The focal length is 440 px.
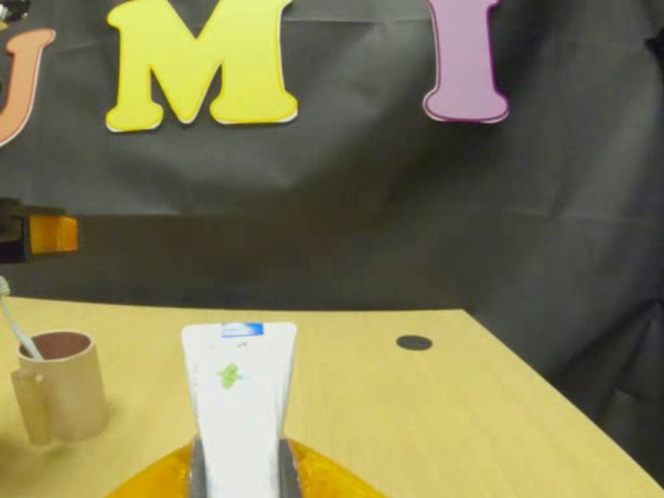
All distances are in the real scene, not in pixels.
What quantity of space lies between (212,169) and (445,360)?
0.488 metres

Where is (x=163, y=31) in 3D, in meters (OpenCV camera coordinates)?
(-0.286, -0.456, 0.637)

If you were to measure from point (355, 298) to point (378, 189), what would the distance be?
20.9cm

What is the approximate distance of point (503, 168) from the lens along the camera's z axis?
2.128ft

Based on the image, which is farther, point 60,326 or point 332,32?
point 332,32

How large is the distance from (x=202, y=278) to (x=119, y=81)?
1.452 ft

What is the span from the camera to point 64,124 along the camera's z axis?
0.653 meters

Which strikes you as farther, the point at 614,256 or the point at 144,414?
the point at 614,256

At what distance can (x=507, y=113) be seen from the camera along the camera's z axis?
0.626 m

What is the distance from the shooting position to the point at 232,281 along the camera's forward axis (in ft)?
2.333

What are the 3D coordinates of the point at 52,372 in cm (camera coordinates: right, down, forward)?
(-21.1, 11.0, 26.4)

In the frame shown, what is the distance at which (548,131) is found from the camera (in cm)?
62.7

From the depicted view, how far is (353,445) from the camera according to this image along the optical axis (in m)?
0.323

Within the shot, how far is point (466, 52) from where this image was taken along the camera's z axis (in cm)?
60.2

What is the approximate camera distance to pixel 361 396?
40.9 centimetres

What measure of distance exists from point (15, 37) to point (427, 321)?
40.98 inches
